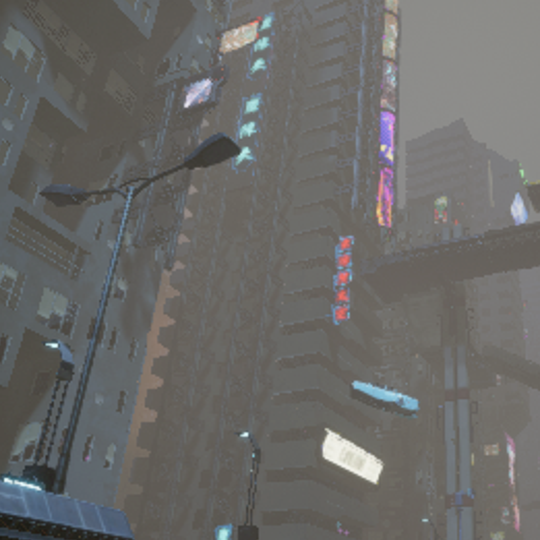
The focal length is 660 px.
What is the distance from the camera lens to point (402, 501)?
215 feet

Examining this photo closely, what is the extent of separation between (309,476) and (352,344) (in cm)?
1350

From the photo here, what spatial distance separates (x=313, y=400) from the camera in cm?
5278

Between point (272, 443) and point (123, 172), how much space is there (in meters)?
22.7

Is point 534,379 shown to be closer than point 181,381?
No

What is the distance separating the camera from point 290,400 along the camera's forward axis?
171ft

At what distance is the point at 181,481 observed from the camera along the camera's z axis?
53.8m

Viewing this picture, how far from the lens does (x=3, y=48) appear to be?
36.5 meters

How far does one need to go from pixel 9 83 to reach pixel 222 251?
98.2 ft

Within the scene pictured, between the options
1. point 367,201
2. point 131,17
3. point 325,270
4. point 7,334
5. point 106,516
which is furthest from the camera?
point 367,201

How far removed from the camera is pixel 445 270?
189 feet

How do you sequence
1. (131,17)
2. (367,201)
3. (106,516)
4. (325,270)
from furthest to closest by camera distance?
1. (367,201)
2. (325,270)
3. (131,17)
4. (106,516)

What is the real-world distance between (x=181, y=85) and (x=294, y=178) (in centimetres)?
2174

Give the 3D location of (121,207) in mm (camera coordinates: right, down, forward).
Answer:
(-8028, -3450, 40256)

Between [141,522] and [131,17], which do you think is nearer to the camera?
[131,17]

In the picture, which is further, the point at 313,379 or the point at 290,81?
the point at 290,81

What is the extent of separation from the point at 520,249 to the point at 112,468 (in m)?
35.8

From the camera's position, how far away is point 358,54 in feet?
239

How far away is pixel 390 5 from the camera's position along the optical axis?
78.8 metres

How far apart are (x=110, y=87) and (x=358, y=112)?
28.1 meters

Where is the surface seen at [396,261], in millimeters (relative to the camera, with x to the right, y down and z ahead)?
(11400, -707, 57506)

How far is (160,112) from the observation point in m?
45.8

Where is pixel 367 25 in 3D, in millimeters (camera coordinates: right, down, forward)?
(10577, -25353, 69433)
